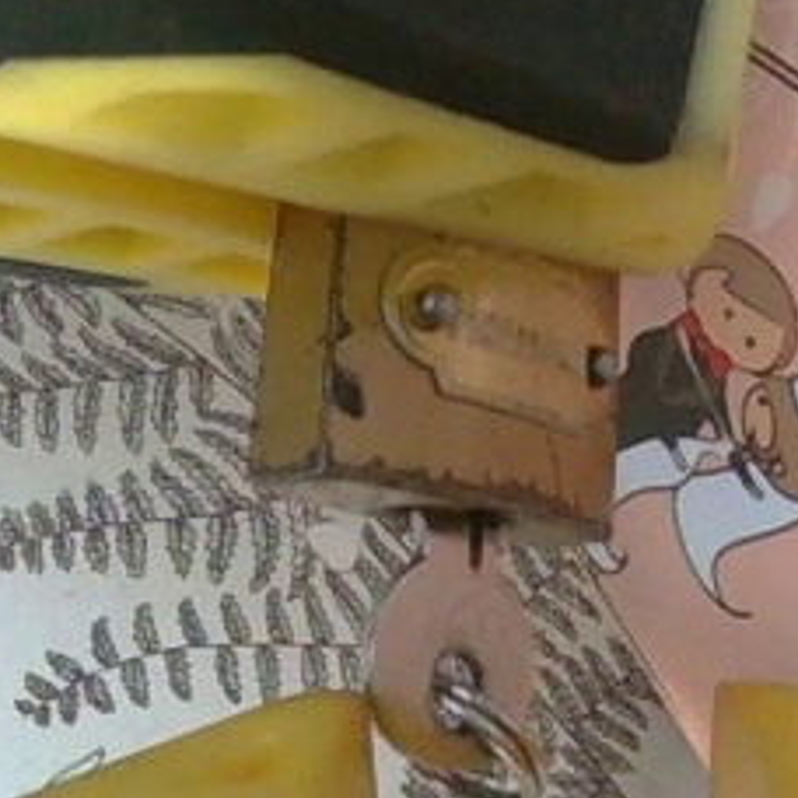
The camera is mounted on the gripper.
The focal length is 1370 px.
What width must the gripper clear to close on the brass padlock?
roughly 1.7 centimetres
So how far away from us is the key in this picture?
That's 9.6 centimetres.
